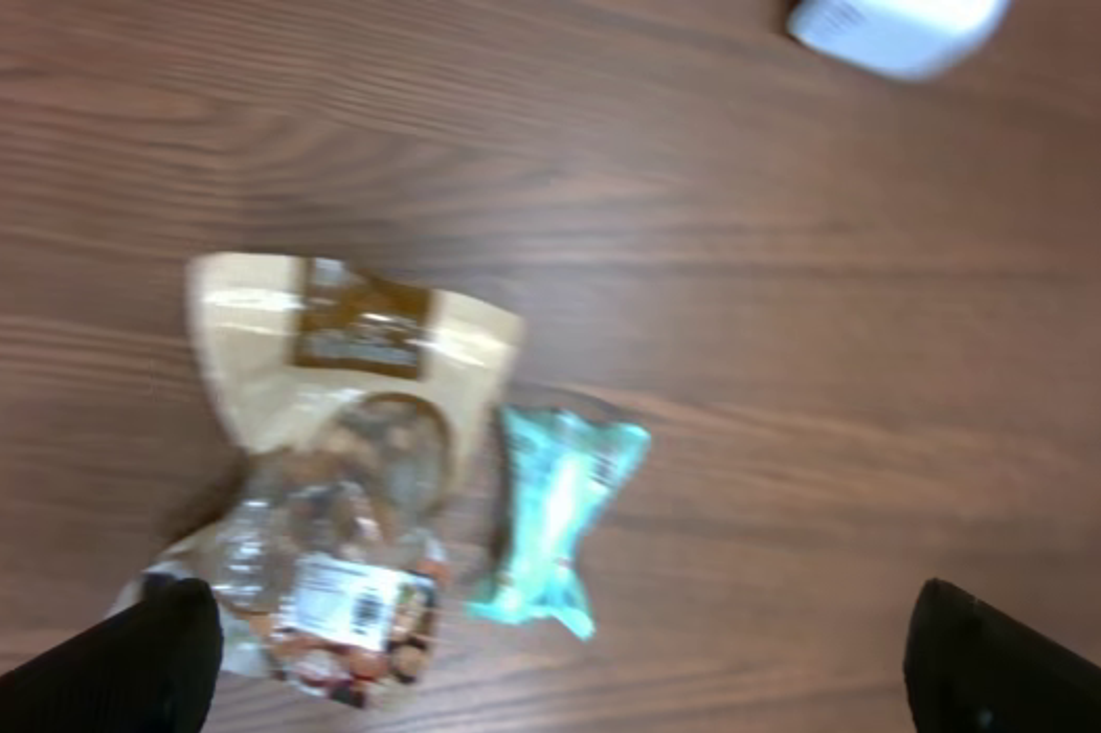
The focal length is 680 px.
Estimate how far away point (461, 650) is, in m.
0.40
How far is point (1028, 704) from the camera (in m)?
0.06
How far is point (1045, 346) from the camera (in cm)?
45.5
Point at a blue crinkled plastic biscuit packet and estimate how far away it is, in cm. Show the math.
Pixel: (576, 457)
Edges: (538, 616), (577, 417)
Apparent span = sqrt((577 - 538)^2 + (616 - 417)^2) = 203 px
Real span: about 11.0 cm
Distance from the camera = focal length * real span / apparent span = 680 * 11.0 / 203 = 36.8 cm
